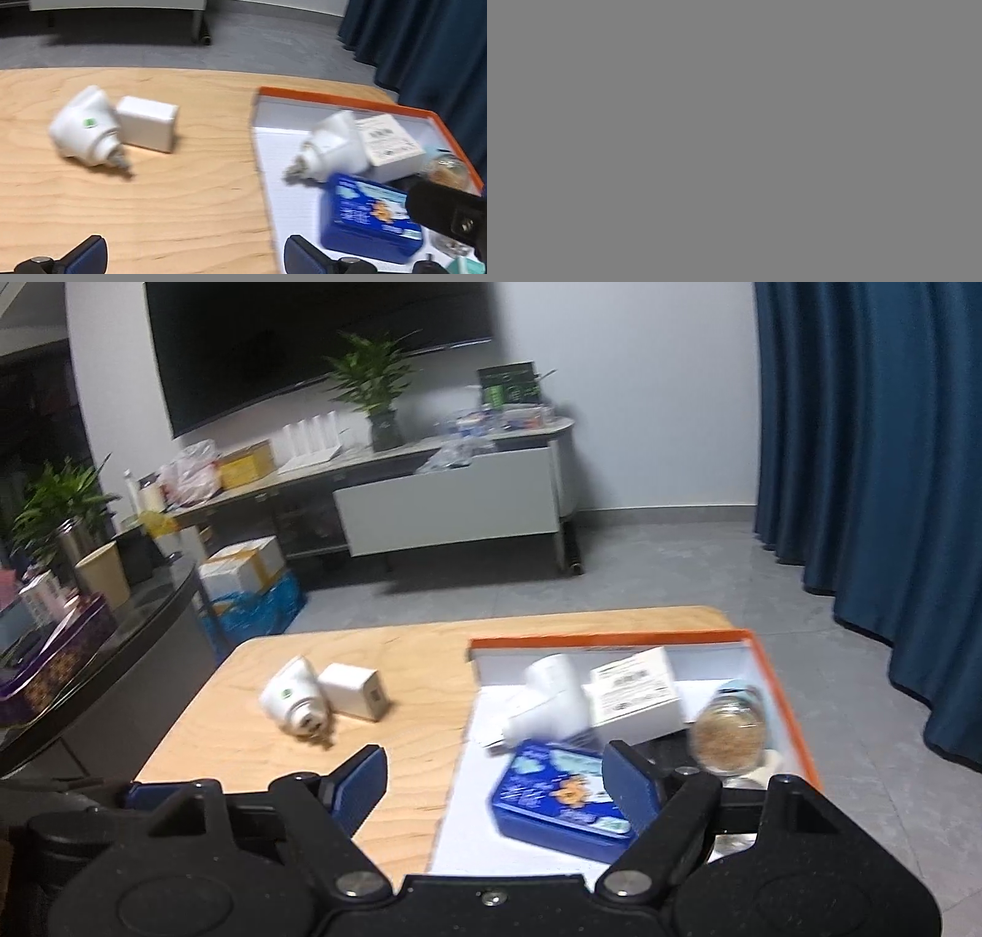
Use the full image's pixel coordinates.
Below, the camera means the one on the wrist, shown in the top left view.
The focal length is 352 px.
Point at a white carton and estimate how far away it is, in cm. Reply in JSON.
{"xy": [389, 146], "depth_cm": 29.8}
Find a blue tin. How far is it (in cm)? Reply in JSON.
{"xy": [363, 219], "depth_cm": 24.5}
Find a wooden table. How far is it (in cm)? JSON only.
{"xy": [58, 197], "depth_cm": 27.5}
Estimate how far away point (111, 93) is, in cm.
38.4
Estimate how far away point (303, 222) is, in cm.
28.1
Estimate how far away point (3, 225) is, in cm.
24.7
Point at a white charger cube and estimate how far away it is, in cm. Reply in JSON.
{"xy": [148, 122], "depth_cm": 30.3}
